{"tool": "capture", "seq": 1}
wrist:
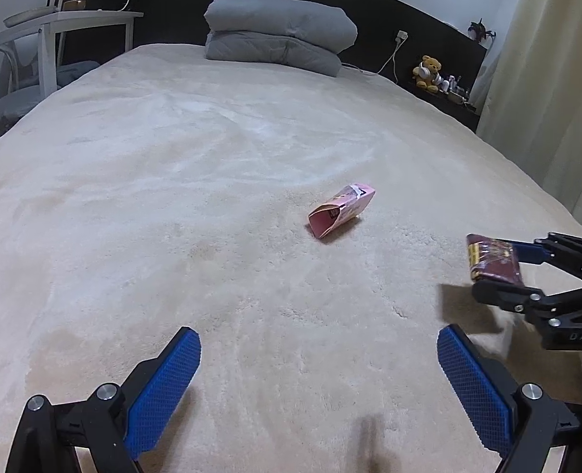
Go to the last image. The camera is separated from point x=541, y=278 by 291 millimeters.
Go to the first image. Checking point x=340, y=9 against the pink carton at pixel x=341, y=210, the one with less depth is the pink carton at pixel x=341, y=210.
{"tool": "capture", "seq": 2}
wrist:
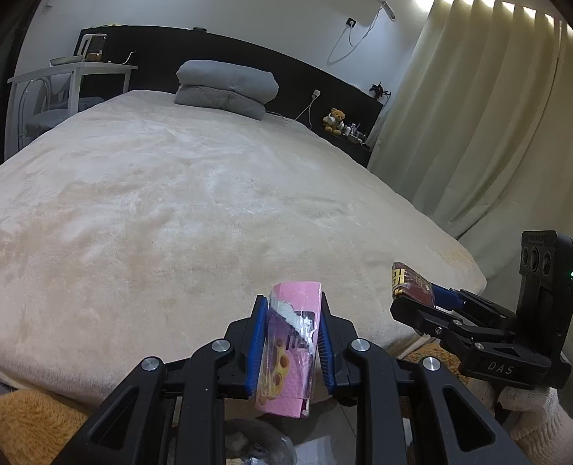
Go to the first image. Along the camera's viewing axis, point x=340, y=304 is 208 millimeters out.
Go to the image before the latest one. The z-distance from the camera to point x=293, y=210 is 280 millimeters.
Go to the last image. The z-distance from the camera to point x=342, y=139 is 2051 millimeters.
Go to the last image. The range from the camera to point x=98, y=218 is 218 millimeters.
